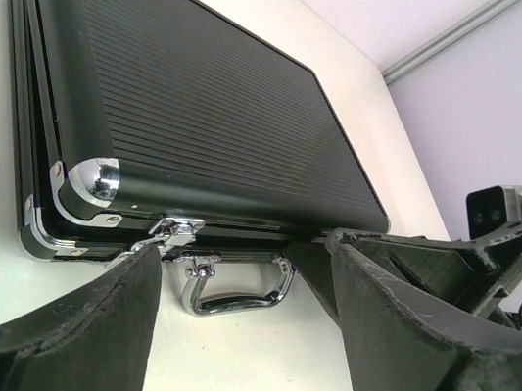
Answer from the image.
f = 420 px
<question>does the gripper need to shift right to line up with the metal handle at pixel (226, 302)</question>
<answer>No</answer>
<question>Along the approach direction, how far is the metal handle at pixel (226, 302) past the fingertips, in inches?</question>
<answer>Still 2.2 in.</answer>
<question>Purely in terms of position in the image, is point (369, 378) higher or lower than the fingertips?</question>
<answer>Point (369, 378) is lower in the image.</answer>
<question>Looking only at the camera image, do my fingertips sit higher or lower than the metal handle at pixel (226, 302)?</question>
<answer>In the camera image, the fingertips appear higher than the metal handle at pixel (226, 302).</answer>
